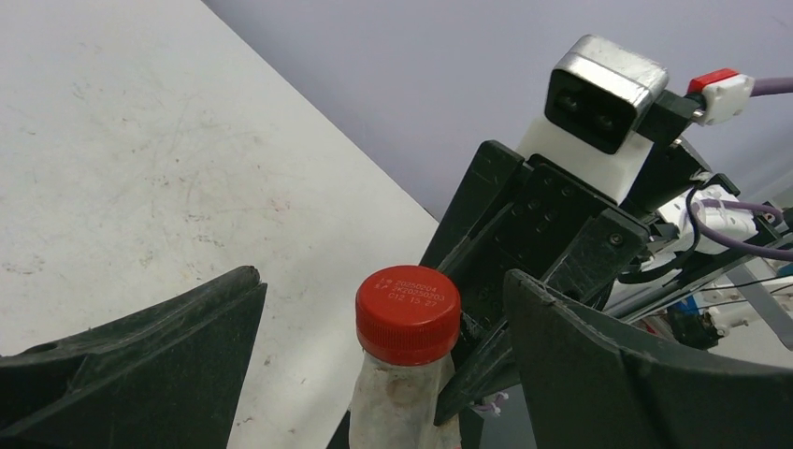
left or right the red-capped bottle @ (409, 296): right
